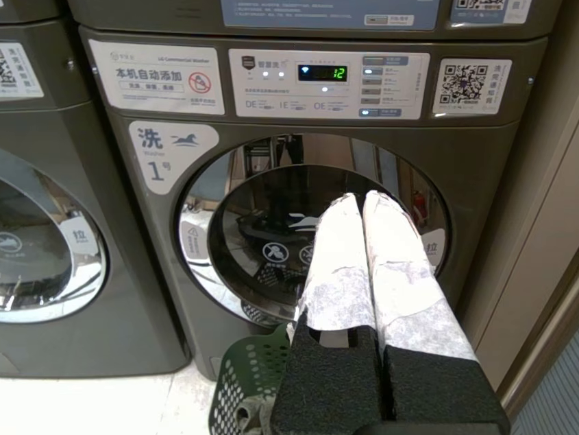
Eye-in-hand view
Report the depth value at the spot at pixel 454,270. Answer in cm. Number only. 91.6
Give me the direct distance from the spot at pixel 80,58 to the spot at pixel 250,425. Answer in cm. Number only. 84.0
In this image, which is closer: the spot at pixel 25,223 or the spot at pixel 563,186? spot at pixel 563,186
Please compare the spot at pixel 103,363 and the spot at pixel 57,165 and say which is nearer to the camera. spot at pixel 57,165
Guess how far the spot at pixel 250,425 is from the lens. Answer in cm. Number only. 105.5
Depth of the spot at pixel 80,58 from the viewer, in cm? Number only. 72.0
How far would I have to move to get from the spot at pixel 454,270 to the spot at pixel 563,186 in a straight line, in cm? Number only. 28.5
